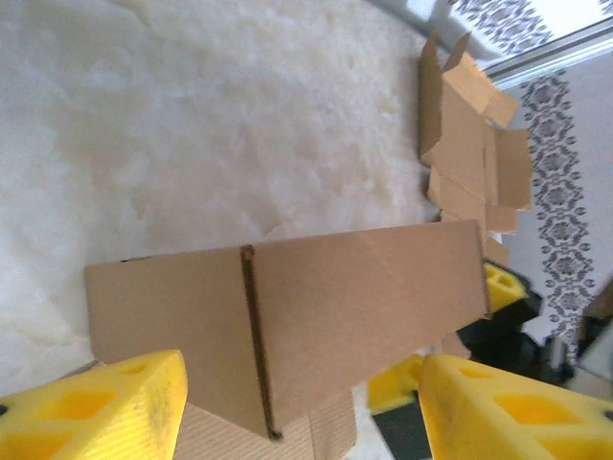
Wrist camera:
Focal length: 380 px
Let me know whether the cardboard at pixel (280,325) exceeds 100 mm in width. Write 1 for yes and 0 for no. 0
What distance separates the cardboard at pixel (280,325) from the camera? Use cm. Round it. 10 cm
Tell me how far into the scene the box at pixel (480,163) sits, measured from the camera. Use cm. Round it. 60 cm
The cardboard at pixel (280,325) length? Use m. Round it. 0.20 m
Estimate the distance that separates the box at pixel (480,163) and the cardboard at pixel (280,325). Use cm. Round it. 59 cm
